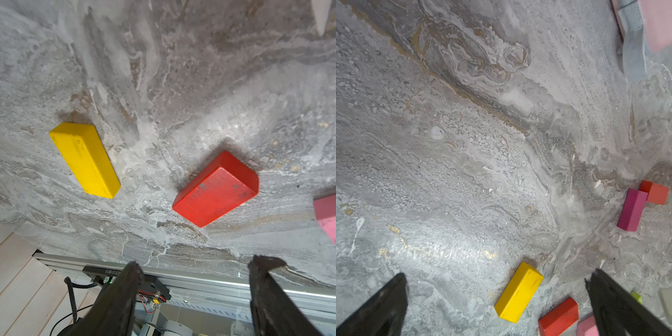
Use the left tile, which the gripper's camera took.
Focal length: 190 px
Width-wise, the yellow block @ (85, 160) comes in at 3.2 cm.
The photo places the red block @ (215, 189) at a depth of 11.5 cm.
